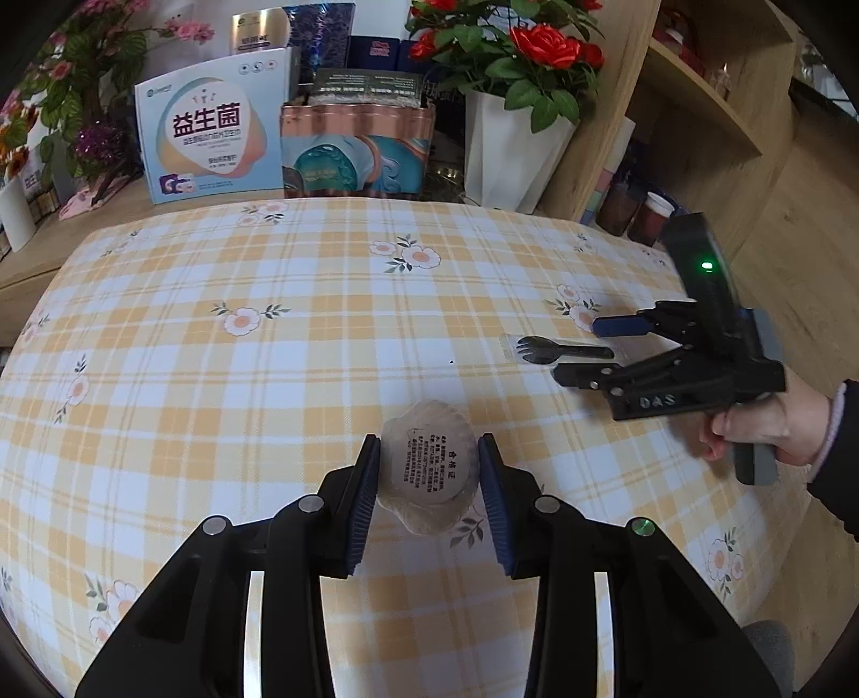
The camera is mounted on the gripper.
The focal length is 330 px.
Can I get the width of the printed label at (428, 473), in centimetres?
That'd be about 2.9 cm.
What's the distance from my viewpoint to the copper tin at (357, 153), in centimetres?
Around 35.4 cm.
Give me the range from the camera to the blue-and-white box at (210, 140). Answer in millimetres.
The camera is 336 mm from the blue-and-white box at (210, 140).
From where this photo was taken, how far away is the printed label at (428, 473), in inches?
That's 4.6 in.
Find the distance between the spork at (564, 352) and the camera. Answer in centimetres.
Estimated at 26.1 cm.
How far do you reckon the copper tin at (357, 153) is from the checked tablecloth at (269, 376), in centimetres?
approx 30.9 cm
